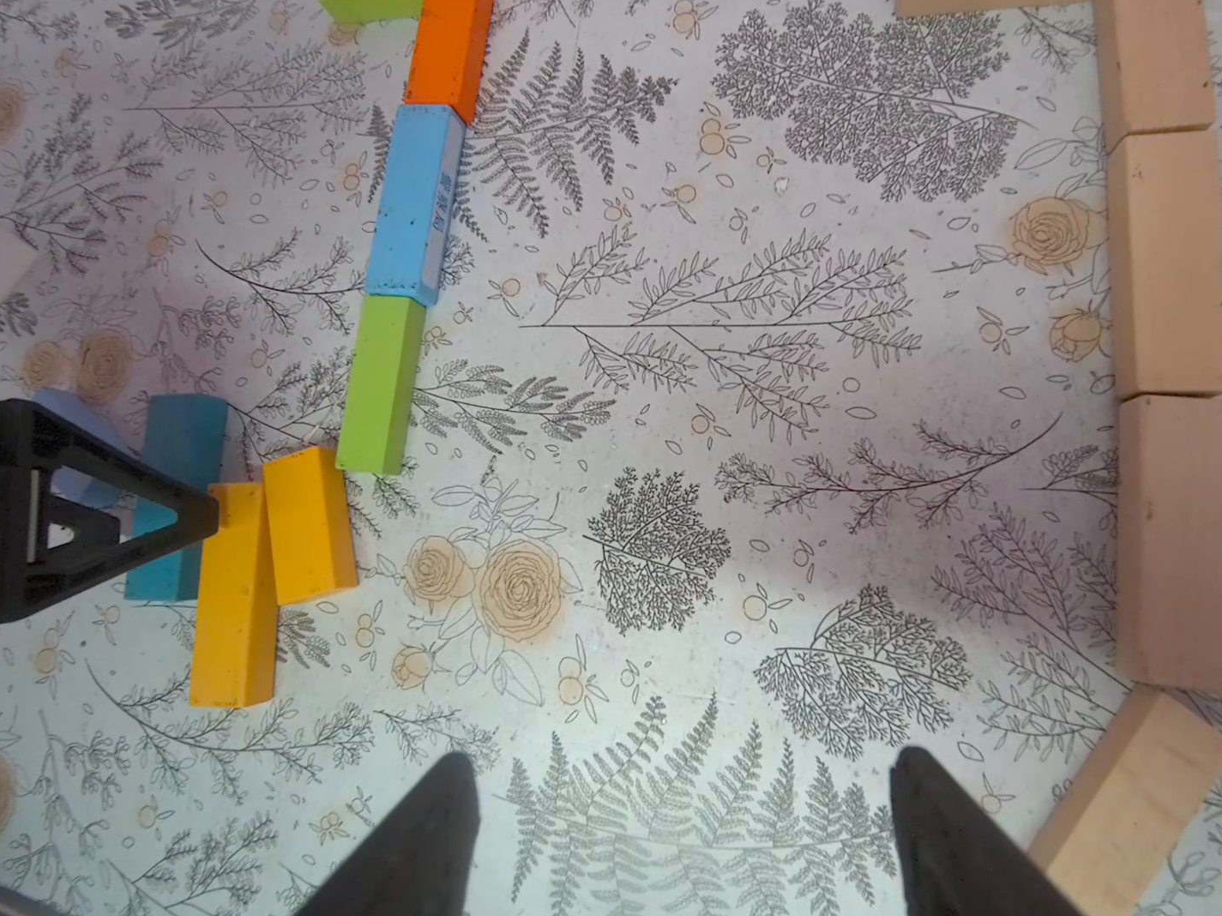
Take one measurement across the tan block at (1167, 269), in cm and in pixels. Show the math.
Real size: about 8.9 cm
Edges: (1159, 133), (1175, 393)
Apparent size = sqrt((1175 - 1159)^2 + (393 - 133)^2) = 260 px
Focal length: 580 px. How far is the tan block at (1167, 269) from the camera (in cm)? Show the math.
Distance from the camera = focal length * real size / apparent size = 580 * 8.9 / 260 = 19.9 cm
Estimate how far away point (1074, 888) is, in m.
0.184
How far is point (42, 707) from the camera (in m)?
0.282
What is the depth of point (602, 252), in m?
0.259
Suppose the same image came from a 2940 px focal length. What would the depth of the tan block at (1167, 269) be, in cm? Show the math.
Distance from the camera = focal length * real size / apparent size = 2940 * 8.9 / 260 = 100.6 cm
